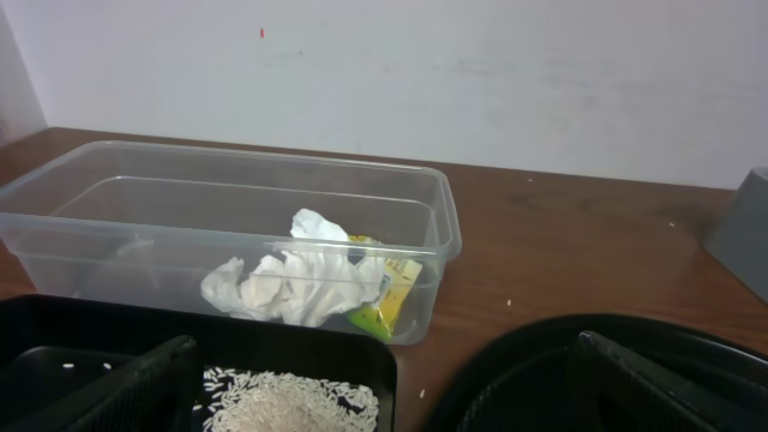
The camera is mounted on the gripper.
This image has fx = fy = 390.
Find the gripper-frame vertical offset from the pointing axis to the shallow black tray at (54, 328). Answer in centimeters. Shift 11.6 cm down.
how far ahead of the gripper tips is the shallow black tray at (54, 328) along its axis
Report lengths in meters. About 0.136 m, forward only.
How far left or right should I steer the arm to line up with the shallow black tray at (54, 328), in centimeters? It comes to 23.1 cm left.
